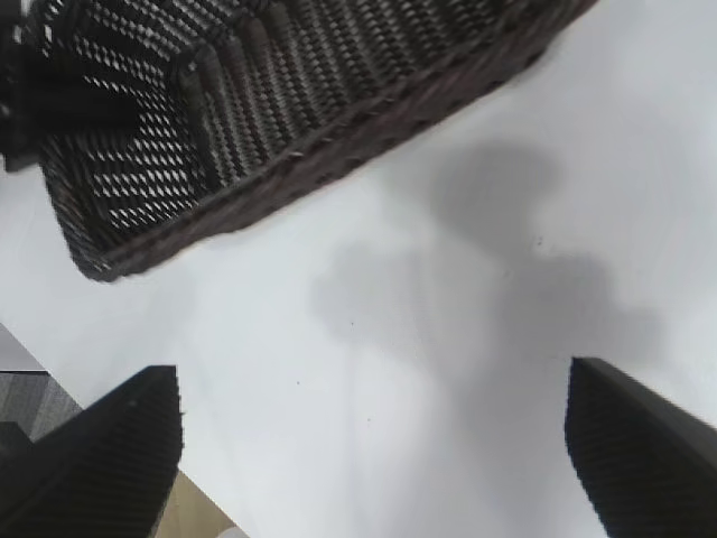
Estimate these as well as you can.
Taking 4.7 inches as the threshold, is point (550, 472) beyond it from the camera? yes
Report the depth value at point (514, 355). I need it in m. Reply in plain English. Point (514, 355) has a depth from the camera of 0.294 metres.
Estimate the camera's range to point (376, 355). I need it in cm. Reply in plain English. From where the picture was taken, point (376, 355) is about 33.6 centimetres away.
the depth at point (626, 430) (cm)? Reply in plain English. In camera coordinates, point (626, 430) has a depth of 9.7 centimetres.
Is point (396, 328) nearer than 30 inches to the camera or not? yes
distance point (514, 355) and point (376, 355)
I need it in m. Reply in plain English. The Euclidean distance from point (514, 355) to point (376, 355) measures 0.081 metres.
